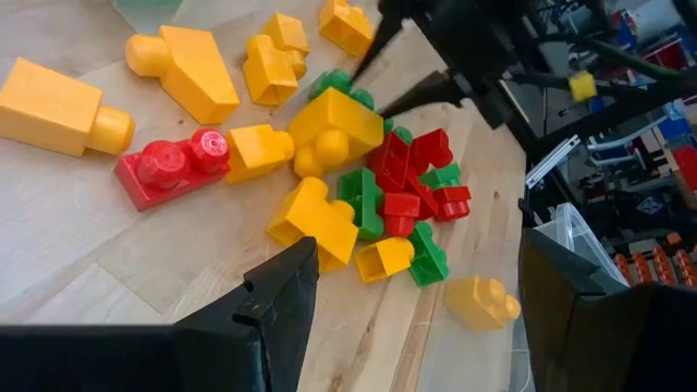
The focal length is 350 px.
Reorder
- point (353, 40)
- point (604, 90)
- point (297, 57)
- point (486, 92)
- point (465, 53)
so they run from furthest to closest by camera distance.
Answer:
point (604, 90) → point (353, 40) → point (297, 57) → point (486, 92) → point (465, 53)

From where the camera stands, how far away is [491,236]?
21.58 inches

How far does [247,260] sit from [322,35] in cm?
30.5

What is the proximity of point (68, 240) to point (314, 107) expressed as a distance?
198 mm

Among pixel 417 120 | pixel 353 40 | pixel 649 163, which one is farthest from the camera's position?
pixel 649 163

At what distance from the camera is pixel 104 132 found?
20.3cm

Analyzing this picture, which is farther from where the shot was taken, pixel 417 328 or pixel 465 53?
pixel 417 328

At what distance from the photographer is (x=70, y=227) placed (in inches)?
7.73

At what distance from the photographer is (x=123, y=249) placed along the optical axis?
0.689 feet

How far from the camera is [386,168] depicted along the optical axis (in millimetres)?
366

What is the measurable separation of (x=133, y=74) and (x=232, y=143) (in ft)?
0.280

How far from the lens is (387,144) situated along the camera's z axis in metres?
0.377

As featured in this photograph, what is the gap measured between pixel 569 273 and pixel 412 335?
299 mm

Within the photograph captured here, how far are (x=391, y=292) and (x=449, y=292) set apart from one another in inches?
3.61

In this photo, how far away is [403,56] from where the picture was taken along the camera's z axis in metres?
0.568

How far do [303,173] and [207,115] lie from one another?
9.0cm

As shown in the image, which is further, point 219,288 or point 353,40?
point 353,40

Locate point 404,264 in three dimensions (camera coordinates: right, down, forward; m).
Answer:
(0.050, 0.060, 0.333)

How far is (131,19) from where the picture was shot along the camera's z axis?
0.261 metres

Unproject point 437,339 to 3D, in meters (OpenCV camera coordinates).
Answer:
(0.091, 0.147, 0.373)

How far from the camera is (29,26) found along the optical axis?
0.716ft

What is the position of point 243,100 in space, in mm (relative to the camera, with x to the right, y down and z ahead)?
(-96, -88, 314)

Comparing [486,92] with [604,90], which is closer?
[486,92]
